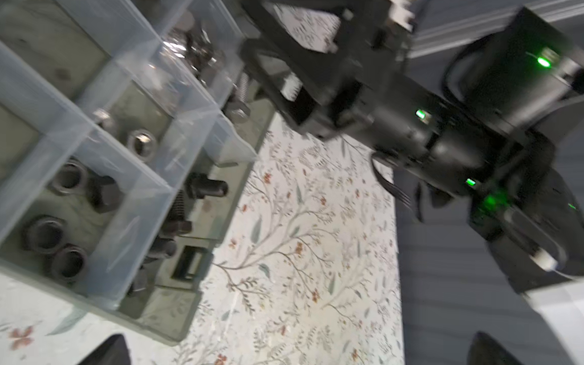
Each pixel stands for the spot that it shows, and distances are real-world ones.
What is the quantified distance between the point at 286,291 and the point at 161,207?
0.800ft

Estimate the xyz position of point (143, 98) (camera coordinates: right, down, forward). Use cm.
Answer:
(-12.0, -6.4, 27.5)

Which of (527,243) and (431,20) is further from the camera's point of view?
(431,20)

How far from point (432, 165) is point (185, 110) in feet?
0.65

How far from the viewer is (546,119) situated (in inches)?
8.45

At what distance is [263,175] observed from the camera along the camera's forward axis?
1.318ft

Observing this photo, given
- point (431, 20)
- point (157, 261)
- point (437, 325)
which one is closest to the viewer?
point (157, 261)

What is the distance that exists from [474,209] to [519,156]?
4.5 centimetres

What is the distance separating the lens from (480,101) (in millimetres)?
223

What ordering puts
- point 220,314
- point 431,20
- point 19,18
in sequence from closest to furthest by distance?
point 19,18 < point 220,314 < point 431,20

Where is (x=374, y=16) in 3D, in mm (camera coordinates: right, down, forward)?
(48, -90, 190)

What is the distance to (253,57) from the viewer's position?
27.6 cm

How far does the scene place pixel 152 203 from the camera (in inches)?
9.11

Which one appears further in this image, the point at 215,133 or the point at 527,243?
the point at 215,133

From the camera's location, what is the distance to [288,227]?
43.9 centimetres

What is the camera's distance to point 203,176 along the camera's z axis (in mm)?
305

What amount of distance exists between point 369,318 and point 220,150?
0.47 m

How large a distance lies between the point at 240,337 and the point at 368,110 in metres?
0.26

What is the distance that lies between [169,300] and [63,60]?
175 mm

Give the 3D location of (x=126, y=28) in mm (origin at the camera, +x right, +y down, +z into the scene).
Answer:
(-110, -96, 223)

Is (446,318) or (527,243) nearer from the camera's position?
(527,243)

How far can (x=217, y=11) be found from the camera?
27.9 cm

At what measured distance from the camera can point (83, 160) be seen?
0.751 feet
